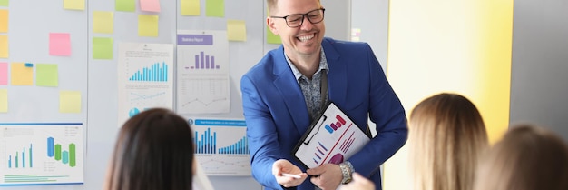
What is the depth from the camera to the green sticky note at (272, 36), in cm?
367.0
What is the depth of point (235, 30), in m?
3.61
